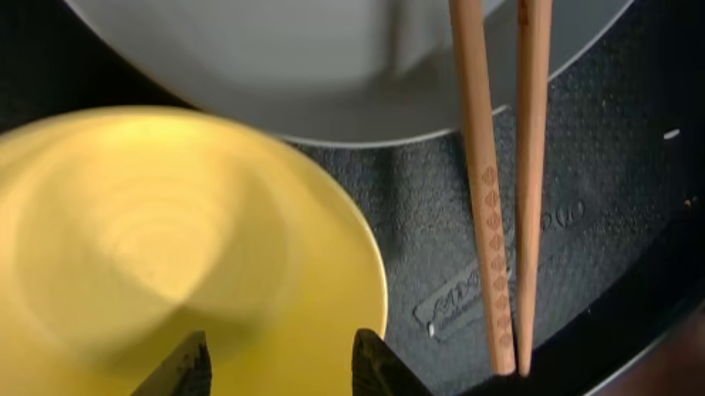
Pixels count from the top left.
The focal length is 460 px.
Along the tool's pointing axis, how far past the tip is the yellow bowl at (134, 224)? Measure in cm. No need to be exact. That'd be 5 cm.
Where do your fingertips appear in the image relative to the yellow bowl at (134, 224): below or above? The fingertips appear below the yellow bowl at (134, 224) in the image.
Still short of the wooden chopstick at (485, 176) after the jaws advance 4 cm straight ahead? yes
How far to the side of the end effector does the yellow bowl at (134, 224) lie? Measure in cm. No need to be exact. 5 cm left.
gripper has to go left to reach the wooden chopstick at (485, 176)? no
